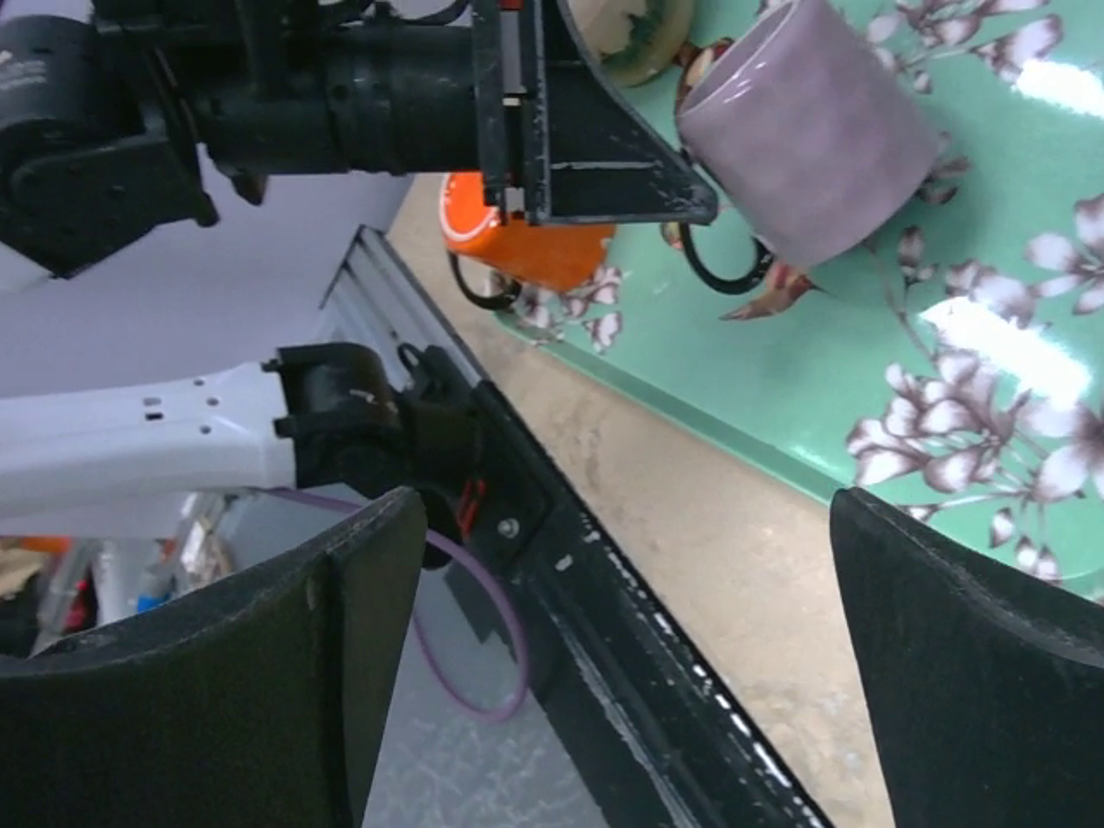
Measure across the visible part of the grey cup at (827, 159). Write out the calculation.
Real size ≈ 9.7 cm
Edge pixels: (732, 45), (880, 223)
Apparent size = √((880 − 732)² + (223 − 45)²) = 231 px
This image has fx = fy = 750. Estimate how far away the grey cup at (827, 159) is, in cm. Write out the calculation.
Distance from the camera = focal length × real size / apparent size = 750 × 9.7 / 231 = 31.5 cm
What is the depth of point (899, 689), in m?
0.11
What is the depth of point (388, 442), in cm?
46.4
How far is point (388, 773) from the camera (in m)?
0.57
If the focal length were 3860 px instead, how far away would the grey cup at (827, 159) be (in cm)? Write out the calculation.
Distance from the camera = focal length × real size / apparent size = 3860 × 9.7 / 231 = 162.1 cm
